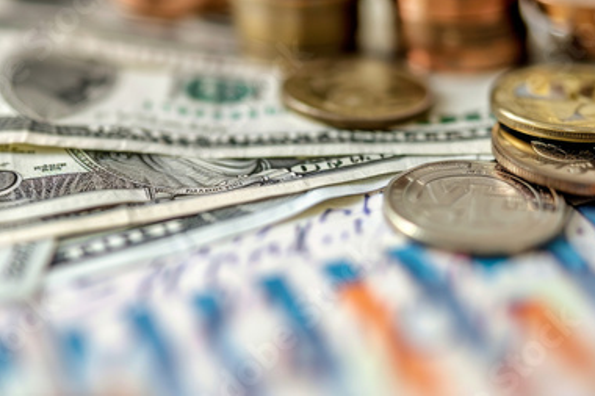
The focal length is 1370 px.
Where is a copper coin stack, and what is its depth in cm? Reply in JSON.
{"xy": [453, 2], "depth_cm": 22.5}
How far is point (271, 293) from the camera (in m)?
0.18
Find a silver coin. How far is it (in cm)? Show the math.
Position in the image: (473, 208)
Opposite edges: (385, 198), (564, 219)
Apparent span = √((564 − 385)² + (219 − 198)²) = 180 px
Real span ≈ 2.5 cm
Depth = focal length × real span ÷ apparent span = 1370 × 2.5 ÷ 180 = 19.0 cm
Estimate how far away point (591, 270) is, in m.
0.19
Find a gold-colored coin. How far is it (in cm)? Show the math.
Position in the image: (356, 93)
Opposite edges: (282, 88), (431, 97)
Apparent span = √((431 − 282)² + (97 − 88)²) = 149 px
Real span ≈ 2.4 cm
Depth = focal length × real span ÷ apparent span = 1370 × 2.4 ÷ 149 = 22.1 cm
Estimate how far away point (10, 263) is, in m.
0.18
